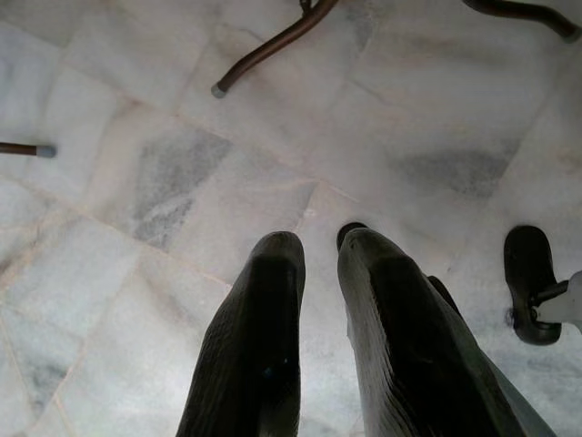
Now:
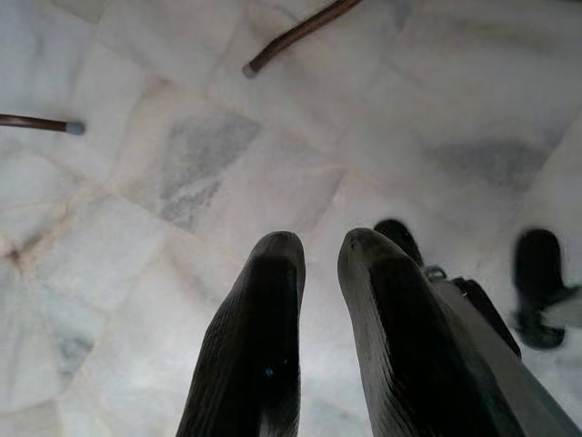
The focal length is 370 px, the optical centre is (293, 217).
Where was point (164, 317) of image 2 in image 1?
[139, 338]
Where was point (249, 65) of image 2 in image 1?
[218, 84]
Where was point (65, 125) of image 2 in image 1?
[35, 148]
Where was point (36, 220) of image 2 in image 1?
[6, 246]
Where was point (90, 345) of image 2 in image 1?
[63, 372]
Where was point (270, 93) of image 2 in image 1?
[239, 111]
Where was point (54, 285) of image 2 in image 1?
[25, 311]
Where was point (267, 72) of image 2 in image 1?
[235, 91]
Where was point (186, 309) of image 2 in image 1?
[162, 329]
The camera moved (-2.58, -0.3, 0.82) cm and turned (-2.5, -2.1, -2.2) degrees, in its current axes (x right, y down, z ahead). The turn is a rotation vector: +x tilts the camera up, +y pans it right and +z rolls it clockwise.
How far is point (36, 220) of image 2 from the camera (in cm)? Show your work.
Match in image 1: (6, 246)
Lens distortion: small
Corrected for the turn = (6, 246) rotated by (2.5, 2.1, 2.2) degrees = (27, 219)
Parallax in x = 27 - 36 = -9 px, too small to triangulate
Depth by eye ~ 77.3 cm
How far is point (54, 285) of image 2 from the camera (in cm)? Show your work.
Match in image 1: (25, 311)
Lens distortion: small
Corrected for the turn = (25, 311) rotated by (2.5, 2.1, 2.2) degrees = (45, 282)
Parallax in x = 45 - 54 = -9 px, too small to triangulate
Depth by eye ~ 75.9 cm
